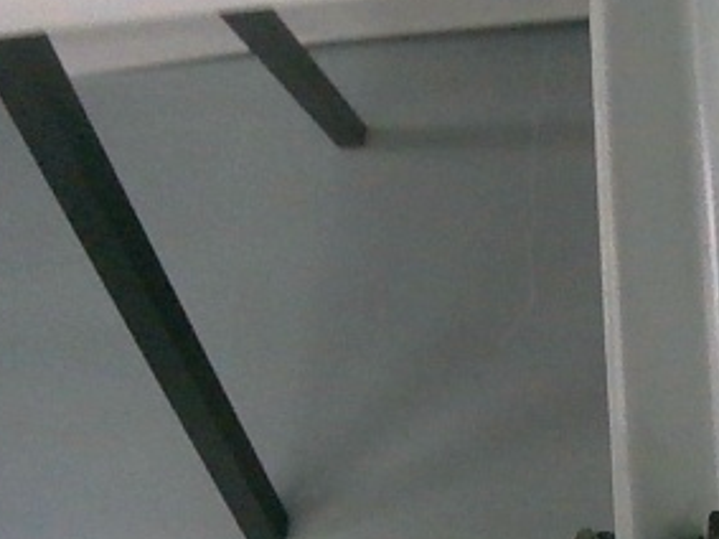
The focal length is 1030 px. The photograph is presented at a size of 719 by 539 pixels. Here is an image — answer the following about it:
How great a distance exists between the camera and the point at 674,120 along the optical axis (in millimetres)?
116

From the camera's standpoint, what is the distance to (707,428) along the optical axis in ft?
0.344

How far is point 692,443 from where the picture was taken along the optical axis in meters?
0.102

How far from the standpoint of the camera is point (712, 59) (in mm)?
120

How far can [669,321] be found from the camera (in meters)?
0.106

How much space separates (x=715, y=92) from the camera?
0.119 m

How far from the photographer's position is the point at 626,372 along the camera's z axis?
3.79 inches
